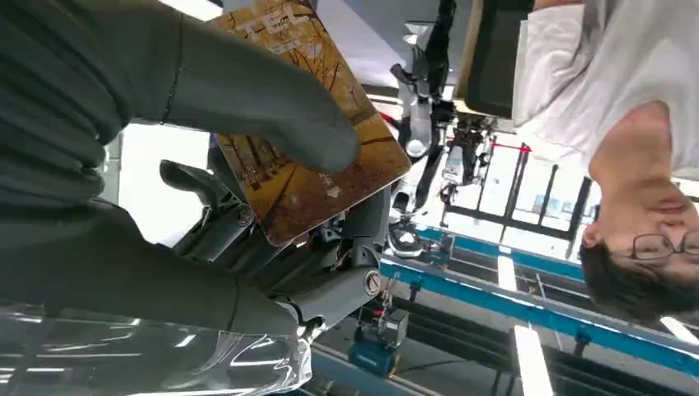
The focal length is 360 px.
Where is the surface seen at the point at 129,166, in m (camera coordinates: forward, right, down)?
(2.862, -1.777, -0.278)

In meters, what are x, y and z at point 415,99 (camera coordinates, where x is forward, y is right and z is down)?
(1.737, 0.324, -0.493)

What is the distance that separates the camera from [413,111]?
5.742 ft

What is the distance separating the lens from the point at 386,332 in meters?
2.16

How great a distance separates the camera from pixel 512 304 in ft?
13.18

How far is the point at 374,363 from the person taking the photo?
80.81 inches

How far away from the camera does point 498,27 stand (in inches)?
35.90

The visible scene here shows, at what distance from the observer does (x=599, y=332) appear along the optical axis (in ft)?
12.53

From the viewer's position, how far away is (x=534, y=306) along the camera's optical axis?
12.948 ft

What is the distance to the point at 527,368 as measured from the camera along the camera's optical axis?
274.9 centimetres

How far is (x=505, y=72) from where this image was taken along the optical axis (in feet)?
3.10
